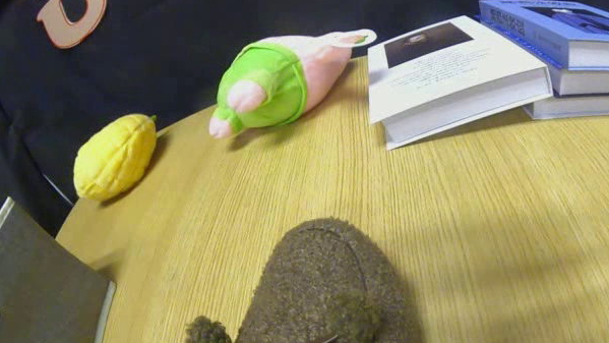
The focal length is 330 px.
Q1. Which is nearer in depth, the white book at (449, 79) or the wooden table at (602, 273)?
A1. the wooden table

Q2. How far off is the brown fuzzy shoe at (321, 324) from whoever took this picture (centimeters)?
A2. 12.0 cm

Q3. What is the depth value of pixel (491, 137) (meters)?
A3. 0.262 m

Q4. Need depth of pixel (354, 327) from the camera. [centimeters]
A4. 11.2 cm

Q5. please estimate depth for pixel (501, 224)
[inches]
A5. 7.4 in

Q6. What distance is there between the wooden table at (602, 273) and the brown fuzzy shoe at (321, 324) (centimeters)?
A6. 16.4 cm

